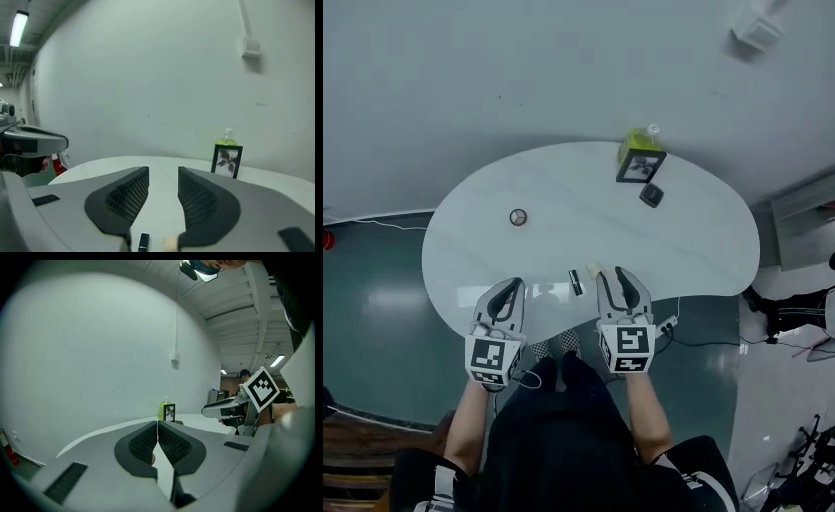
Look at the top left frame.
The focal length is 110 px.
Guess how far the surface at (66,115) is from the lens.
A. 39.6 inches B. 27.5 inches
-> A.
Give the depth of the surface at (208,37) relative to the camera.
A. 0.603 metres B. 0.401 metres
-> B.
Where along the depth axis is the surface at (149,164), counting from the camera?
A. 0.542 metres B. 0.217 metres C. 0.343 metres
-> A.
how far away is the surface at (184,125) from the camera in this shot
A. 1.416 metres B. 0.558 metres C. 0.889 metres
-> B.
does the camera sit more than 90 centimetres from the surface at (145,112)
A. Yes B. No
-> B.
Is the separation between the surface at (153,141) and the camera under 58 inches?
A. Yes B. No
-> A.
